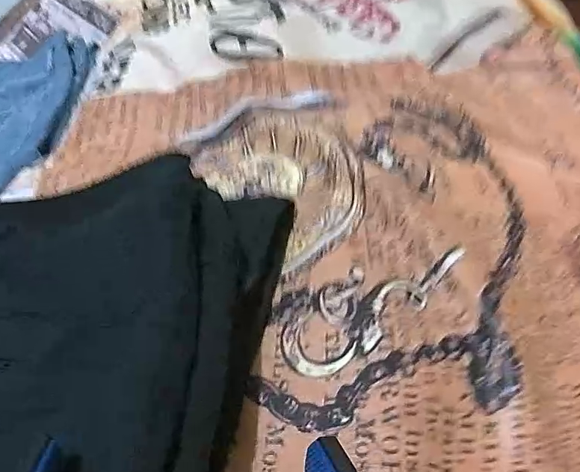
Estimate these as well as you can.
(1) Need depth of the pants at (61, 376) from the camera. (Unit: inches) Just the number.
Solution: 5.4
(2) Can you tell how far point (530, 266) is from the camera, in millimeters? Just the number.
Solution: 205
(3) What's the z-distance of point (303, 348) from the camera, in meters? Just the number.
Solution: 0.169
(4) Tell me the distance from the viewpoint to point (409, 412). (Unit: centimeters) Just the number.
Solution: 14.3
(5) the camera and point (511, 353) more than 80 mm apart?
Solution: Yes.
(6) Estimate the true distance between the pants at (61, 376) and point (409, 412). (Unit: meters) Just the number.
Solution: 0.120
